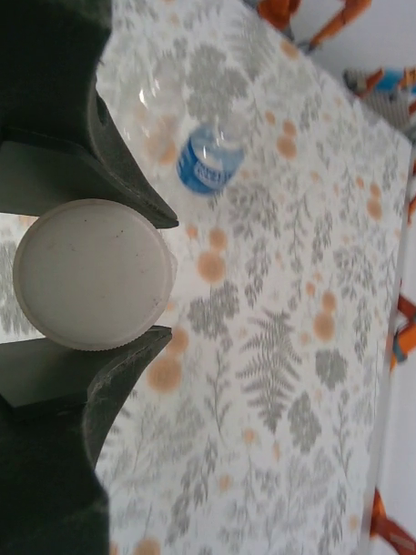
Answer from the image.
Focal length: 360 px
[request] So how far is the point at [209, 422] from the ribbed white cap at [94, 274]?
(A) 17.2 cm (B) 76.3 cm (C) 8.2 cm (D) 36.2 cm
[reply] D
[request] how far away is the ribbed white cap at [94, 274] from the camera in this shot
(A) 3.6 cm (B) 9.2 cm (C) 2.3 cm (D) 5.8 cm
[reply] B
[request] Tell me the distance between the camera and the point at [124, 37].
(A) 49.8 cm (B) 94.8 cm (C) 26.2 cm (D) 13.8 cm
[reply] A
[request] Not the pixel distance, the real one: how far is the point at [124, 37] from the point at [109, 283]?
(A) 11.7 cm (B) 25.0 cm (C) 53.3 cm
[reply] C
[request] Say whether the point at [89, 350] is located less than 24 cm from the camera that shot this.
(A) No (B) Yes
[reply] B
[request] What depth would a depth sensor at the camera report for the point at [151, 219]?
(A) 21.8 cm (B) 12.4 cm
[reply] B
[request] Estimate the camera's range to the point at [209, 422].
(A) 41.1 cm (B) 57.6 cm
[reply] A
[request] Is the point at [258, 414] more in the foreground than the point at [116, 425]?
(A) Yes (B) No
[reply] B
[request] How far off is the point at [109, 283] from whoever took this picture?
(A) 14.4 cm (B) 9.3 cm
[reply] B
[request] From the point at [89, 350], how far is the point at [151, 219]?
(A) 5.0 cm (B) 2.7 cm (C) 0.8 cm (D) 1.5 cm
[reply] A
